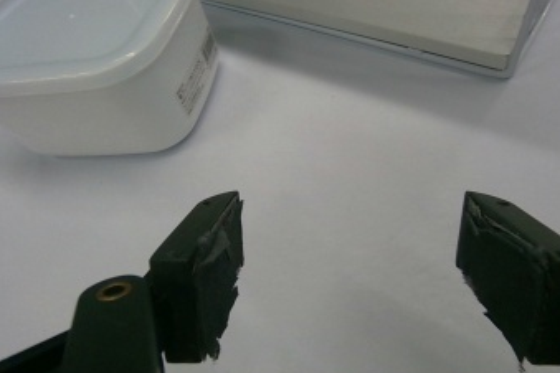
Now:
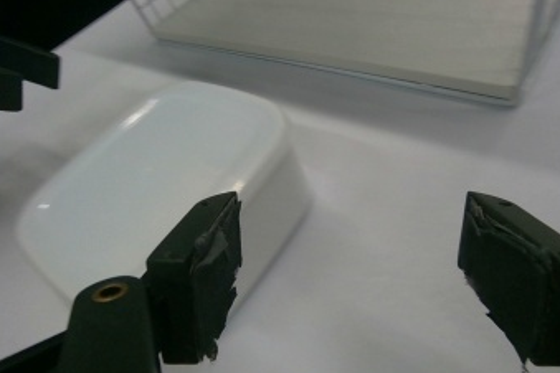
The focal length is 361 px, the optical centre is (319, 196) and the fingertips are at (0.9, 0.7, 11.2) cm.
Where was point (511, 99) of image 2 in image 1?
[503, 70]
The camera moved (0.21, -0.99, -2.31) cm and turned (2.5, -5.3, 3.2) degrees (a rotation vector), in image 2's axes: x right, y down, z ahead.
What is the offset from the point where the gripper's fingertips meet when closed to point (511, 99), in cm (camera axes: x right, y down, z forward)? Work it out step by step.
Same point in image 1: (503, 70)
Lens distortion: small
Without the rotation = (503, 70) rotated by (-2.5, 5.3, -3.2) degrees = (537, 70)
Shift in y = 70 - 99 = -29 px
Pixels from centre = 70 - 196 = -126 px
Depth = (focal length * move down - pixels from centre * move ahead) / shift = (361 * (-0.99) - (-126) * (-2.31)) / (-29) = (-357.39 - 291.06) / (-29) = -648.45 / (-29) = 22.4 cm
Right of the camera = (x - centre x) * depth / focal length = (511 - 319) * 22.4 / 361 = 11.9 cm
Down from the camera = (y - centre y) * depth / focal length = (99 - 196) * 22.4 / 361 = -6.0 cm
Offset = (right, down, depth) - fingertips = (11.9, -6.0, 22.4) - (0.9, 0.7, 11.2) = (11.0, -6.7, 11.2) cm
Would the fingertips close on that exact spot? no
